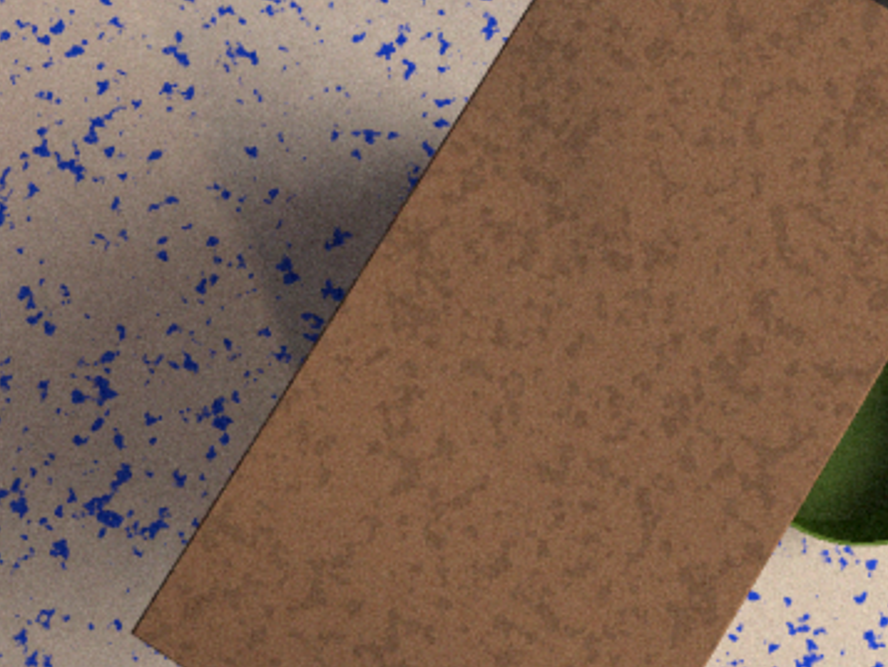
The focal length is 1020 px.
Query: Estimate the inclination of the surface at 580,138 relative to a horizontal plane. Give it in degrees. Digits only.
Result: 0
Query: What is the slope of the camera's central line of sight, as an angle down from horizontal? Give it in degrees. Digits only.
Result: 85
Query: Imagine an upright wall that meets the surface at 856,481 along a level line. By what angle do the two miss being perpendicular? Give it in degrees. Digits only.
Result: 0
